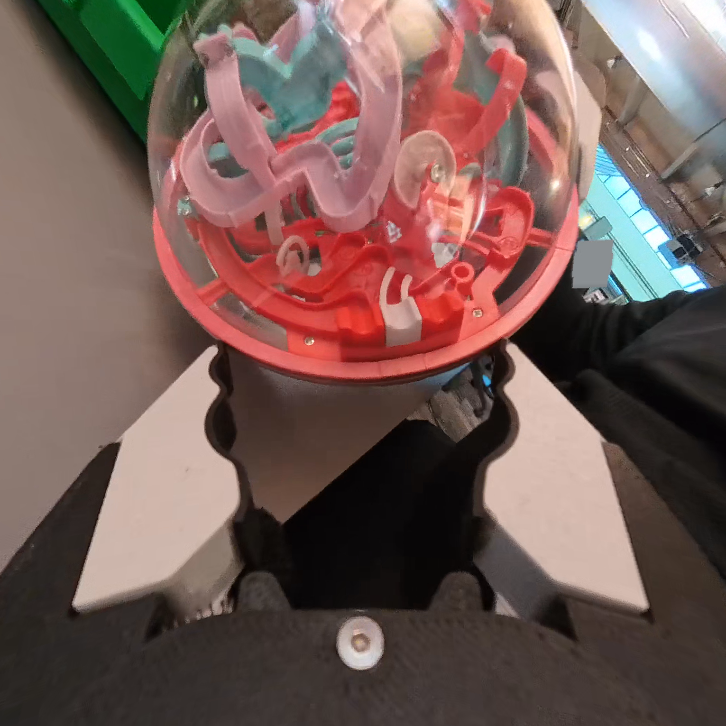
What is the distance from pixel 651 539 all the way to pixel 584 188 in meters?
0.15

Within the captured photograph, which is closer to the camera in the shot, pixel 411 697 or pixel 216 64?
pixel 411 697

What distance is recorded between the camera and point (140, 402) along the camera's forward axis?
0.14 m

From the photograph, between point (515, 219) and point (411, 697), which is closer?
point (411, 697)

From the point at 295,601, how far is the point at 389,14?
0.18m

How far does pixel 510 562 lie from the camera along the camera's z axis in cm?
6.4

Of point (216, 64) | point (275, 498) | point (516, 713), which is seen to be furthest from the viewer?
point (275, 498)

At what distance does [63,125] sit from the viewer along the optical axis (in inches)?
7.78

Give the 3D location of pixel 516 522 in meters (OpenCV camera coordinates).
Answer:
(0.027, 0.029, 0.067)

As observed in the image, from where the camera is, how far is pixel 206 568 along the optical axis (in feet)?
0.21

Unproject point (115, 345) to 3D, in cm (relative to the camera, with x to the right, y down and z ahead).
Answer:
(-9.6, -0.6, 14.9)

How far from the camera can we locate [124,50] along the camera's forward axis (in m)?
0.19

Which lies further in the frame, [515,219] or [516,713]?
[515,219]

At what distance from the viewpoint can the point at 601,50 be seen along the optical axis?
16.271 feet

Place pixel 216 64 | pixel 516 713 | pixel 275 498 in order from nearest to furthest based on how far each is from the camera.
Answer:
pixel 516 713 → pixel 216 64 → pixel 275 498

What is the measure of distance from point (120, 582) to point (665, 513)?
0.09 m

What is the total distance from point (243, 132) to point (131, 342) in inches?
3.86

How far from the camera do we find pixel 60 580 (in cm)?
5.8

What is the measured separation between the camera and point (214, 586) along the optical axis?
0.07 metres

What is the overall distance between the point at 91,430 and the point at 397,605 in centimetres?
14.6

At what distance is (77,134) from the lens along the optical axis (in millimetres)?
201

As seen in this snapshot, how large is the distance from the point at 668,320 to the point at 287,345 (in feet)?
1.22

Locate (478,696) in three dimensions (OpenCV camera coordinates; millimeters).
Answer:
(13, 39, 43)
